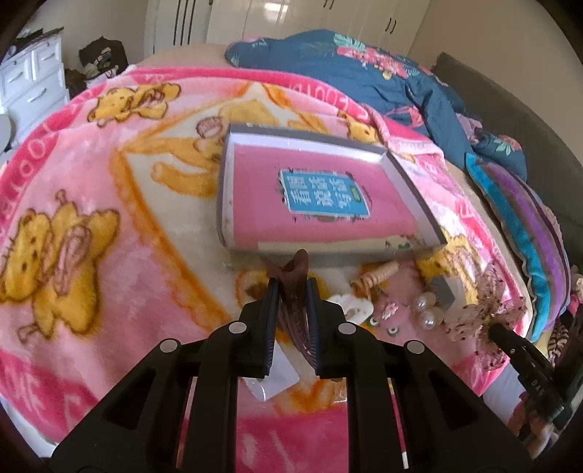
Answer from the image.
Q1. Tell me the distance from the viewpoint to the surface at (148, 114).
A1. 32.7 centimeters

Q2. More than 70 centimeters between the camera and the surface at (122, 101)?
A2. no

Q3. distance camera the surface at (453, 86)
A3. 121.2 centimeters

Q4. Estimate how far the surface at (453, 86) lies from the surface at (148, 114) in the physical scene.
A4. 212.2 centimeters

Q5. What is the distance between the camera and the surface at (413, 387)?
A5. 4.8 centimeters

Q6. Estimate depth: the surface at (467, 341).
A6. 21.5 centimeters

